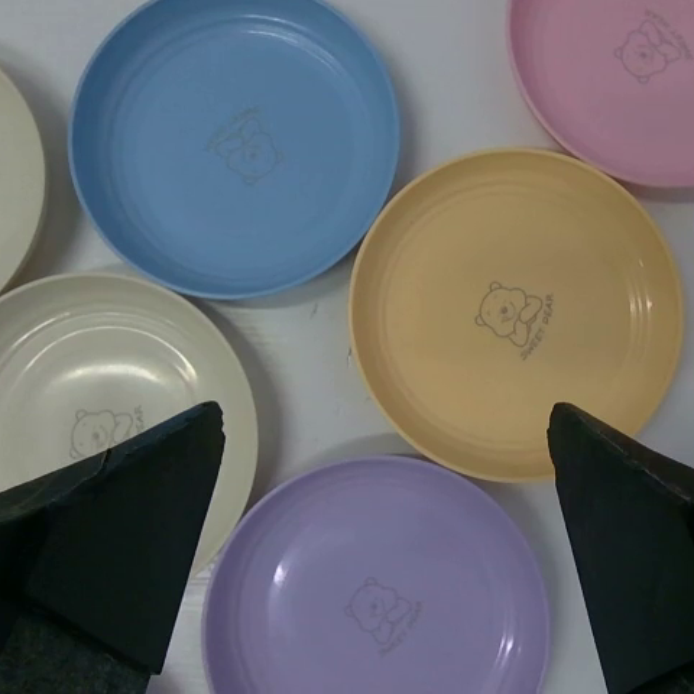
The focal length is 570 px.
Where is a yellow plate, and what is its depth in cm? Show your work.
Position in the image: (515, 289)
Opposite edges: (368, 387), (661, 235)
Size in pixels = sqrt((661 - 368)^2 + (387 - 235)^2) = 330 px
True size ≈ 19.6 cm
Distance = focal length * true size / size in pixels = 570 * 19.6 / 330 = 33.9 cm
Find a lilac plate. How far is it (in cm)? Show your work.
Position in the image: (378, 577)
Opposite edges: (213, 575), (540, 575)
Size in pixels = 540 - 213 = 327 px
True size ≈ 18.9 cm
Distance = focal length * true size / size in pixels = 570 * 18.9 / 327 = 32.9 cm
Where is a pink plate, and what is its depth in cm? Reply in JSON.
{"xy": [670, 93], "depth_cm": 36.8}
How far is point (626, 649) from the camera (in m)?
0.10
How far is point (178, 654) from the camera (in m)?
0.34
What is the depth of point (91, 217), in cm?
33.6
